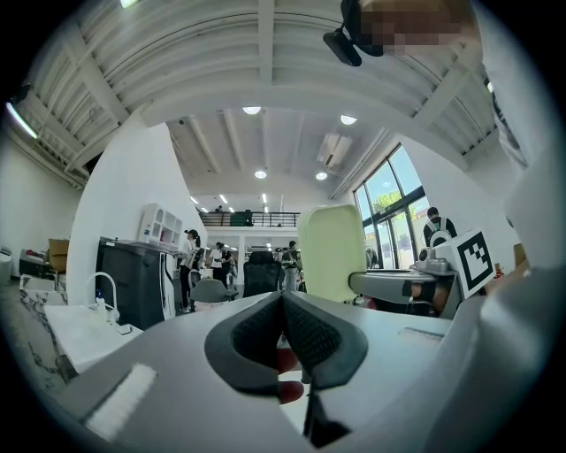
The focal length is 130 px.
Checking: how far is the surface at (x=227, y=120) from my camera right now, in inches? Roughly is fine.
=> 157
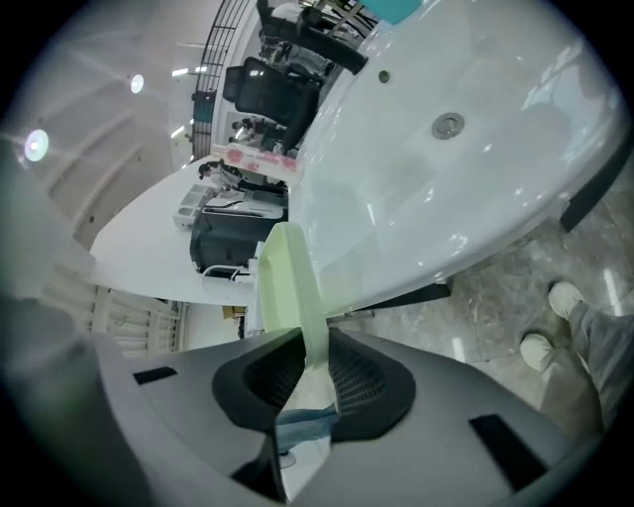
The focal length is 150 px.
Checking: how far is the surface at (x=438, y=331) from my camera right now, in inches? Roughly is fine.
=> 25
